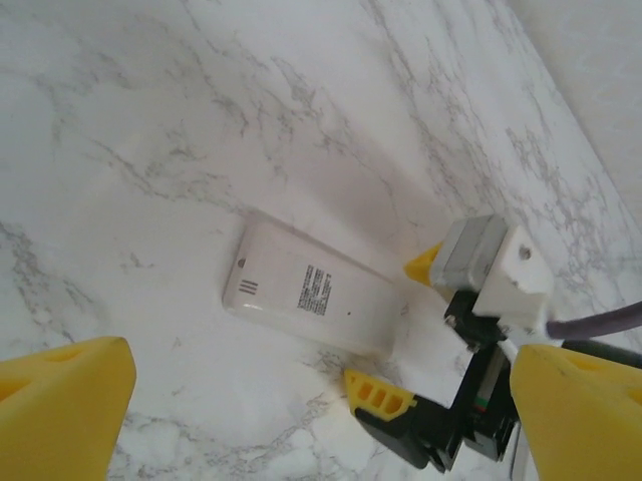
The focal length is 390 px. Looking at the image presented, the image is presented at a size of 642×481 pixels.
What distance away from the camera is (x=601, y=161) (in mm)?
655

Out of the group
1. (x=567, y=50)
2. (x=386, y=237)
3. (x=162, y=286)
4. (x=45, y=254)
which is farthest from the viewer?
(x=567, y=50)

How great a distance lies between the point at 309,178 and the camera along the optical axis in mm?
260

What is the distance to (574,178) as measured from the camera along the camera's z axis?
0.566 m

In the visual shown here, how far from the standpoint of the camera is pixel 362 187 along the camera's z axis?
290mm

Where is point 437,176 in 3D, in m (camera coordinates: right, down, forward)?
(0.106, -0.055, 0.351)

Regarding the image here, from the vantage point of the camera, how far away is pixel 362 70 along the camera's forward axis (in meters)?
0.303

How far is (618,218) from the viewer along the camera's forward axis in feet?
2.246

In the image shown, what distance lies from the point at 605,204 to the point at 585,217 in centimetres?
10.7

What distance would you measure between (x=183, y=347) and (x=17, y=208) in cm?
9.5

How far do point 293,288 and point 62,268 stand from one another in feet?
0.365

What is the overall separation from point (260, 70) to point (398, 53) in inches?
5.84

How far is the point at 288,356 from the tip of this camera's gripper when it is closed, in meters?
0.148

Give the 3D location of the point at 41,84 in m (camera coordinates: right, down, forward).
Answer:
(-0.122, -0.068, 0.171)

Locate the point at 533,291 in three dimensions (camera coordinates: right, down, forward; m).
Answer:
(0.097, 0.024, 0.178)

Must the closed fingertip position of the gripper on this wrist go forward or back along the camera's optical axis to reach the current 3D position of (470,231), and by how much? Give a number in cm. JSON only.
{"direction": "forward", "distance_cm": 8.9}

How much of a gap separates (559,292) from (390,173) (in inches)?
13.02

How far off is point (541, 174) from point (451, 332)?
0.277 meters

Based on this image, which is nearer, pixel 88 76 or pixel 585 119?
pixel 88 76

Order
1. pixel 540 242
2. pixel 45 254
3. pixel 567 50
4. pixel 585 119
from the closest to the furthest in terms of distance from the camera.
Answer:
pixel 45 254
pixel 540 242
pixel 567 50
pixel 585 119

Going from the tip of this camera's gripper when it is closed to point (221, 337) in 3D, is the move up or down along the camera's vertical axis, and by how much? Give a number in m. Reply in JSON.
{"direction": "down", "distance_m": 0.023}

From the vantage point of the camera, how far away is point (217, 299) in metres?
0.212

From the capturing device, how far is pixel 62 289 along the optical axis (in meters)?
0.168

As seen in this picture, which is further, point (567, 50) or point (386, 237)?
point (567, 50)

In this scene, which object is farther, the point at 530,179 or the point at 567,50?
the point at 567,50

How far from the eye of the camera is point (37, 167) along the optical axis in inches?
6.56

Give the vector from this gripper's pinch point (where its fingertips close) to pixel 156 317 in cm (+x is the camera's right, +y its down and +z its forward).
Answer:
(-8.1, 0.9, 9.6)
